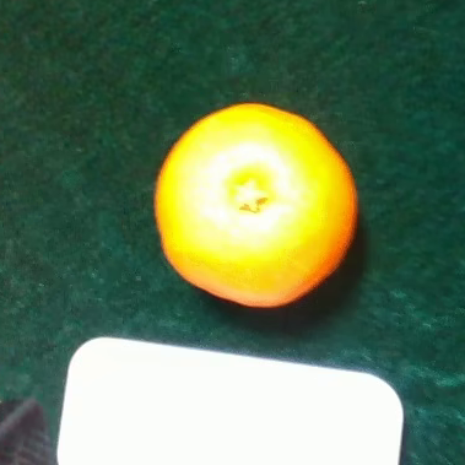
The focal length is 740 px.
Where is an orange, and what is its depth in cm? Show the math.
Position in the image: (257, 203)
Edge pixels: (159, 173), (353, 237)
Apparent size = sqrt((353 - 159)^2 + (237 - 173)^2) = 204 px
Actual size: about 7.6 cm
Distance = focal length * actual size / apparent size = 740 * 7.6 / 204 = 27.6 cm
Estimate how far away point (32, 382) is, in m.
0.316
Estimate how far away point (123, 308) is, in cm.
31.5
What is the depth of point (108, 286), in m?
0.316
